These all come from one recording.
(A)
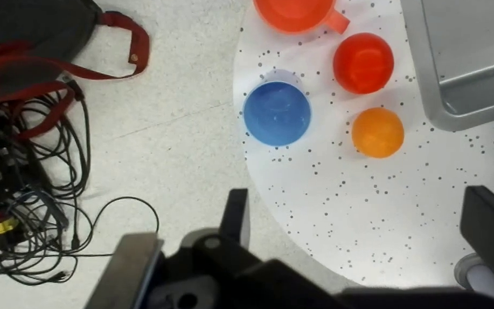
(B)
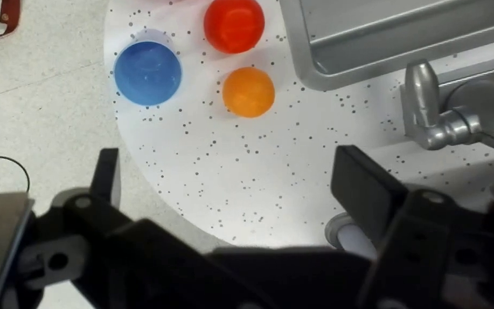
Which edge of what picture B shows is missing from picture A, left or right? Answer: right
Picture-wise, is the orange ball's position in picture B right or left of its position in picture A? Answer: left
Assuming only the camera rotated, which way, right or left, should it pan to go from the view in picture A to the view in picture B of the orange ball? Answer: right
